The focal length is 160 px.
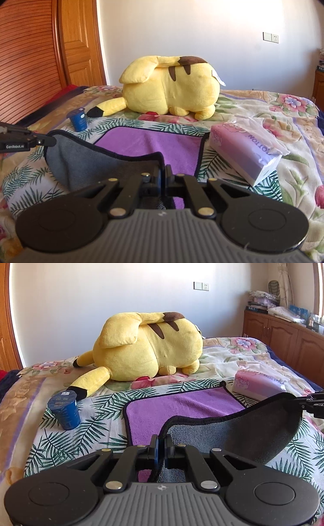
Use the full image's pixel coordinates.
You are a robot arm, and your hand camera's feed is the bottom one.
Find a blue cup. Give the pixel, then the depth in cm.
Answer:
(65, 409), 26.4 cm

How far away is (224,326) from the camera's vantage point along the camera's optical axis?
1530mm

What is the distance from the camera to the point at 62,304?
104.5cm

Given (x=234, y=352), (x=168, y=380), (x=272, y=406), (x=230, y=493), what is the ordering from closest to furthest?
1. (x=230, y=493)
2. (x=272, y=406)
3. (x=168, y=380)
4. (x=234, y=352)

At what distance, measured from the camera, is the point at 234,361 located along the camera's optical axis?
0.63 metres

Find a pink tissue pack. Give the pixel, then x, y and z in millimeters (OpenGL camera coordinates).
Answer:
(258, 385), at (247, 25, -360)

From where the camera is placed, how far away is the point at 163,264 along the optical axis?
42.55 inches

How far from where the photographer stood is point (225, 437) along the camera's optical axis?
182 mm

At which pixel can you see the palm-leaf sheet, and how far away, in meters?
[59, 441], 0.262 meters

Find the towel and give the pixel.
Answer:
(178, 404)

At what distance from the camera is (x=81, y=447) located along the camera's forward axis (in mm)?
255

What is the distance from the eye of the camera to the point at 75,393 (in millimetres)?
295

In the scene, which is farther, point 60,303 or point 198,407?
point 60,303

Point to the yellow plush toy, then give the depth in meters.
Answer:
[148,346], 0.474 meters

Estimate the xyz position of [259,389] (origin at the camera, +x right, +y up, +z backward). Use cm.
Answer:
(25.1, 1.6, -36.3)

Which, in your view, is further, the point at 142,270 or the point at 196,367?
the point at 142,270

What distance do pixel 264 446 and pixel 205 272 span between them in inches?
64.22

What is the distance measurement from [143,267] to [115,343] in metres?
1.17

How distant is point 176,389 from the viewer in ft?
1.38

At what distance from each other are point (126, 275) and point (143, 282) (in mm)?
170

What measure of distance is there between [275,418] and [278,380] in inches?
8.94

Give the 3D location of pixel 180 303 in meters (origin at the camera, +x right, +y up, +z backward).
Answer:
(0.165, 0.847, -1.319)
